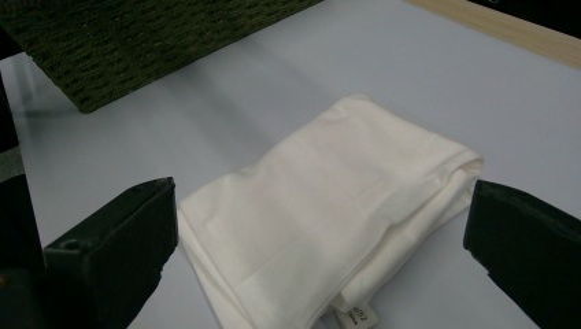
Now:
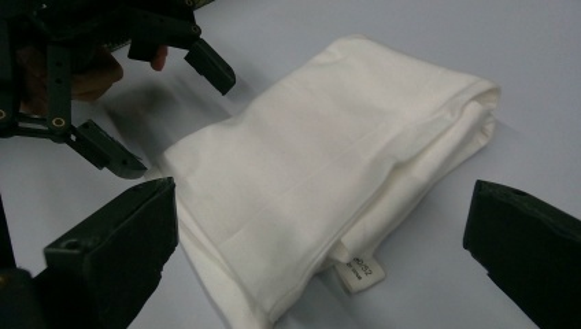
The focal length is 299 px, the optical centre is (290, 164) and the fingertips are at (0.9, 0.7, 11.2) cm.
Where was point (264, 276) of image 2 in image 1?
[274, 320]
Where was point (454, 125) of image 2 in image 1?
[442, 190]
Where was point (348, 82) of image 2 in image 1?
[352, 141]
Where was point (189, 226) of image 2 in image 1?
[208, 268]
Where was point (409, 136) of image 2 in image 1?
[403, 196]
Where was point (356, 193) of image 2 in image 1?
[356, 248]
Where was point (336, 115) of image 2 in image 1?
[340, 172]
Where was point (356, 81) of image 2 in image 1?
[359, 140]
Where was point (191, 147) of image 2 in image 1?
[210, 195]
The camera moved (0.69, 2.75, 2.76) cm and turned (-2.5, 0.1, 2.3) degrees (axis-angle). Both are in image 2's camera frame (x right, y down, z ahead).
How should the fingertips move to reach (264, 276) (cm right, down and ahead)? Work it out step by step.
Match in image 1: (274, 320)
Lens distortion: small
Corrected for the turn = (274, 320) rotated by (2.5, -0.1, -2.3) degrees = (280, 304)
Disparity in y = 304 - 276 = 28 px
Pixels from centre = 304 - 164 = 140 px
Depth = (focal length * move down - pixels from centre * move ahead) / disparity = (299 * 2.75 - 140 * 2.76) / 28 = (822.25 - 386.4) / 28 = 435.85 / 28 = 15.6 cm
Right of the camera = (x - centre x) * depth / focal length = (264 - 290) * 15.6 / 299 = -1.4 cm
Down from the camera = (y - centre y) * depth / focal length = (276 - 164) * 15.6 / 299 = 5.8 cm
Offset = (right, down, depth) - fingertips = (-1.4, 5.8, 15.6) - (0.9, 0.7, 11.2) = (-2.3, 5.1, 4.4) cm
Between the fingers? no
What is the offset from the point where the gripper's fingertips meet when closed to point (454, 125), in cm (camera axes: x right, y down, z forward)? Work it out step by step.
Match in image 1: (442, 190)
Lens distortion: small
Corrected for the turn = (442, 190) rotated by (2.5, -0.1, -2.3) degrees = (442, 171)
Disparity in y = 171 - 125 = 46 px
Pixels from centre = 171 - 164 = 7 px
Depth = (focal length * move down - pixels from centre * move ahead) / disparity = (299 * 2.75 - 7 * 2.76) / 46 = (822.25 - 19.32) / 46 = 802.93 / 46 = 17.5 cm
Right of the camera = (x - centre x) * depth / focal length = (454 - 290) * 17.5 / 299 = 9.6 cm
Down from the camera = (y - centre y) * depth / focal length = (125 - 164) * 17.5 / 299 = -2.3 cm
Offset = (right, down, depth) - fingertips = (9.6, -2.3, 17.5) - (0.9, 0.7, 11.2) = (8.7, -3.0, 6.3) cm
Between the fingers? no
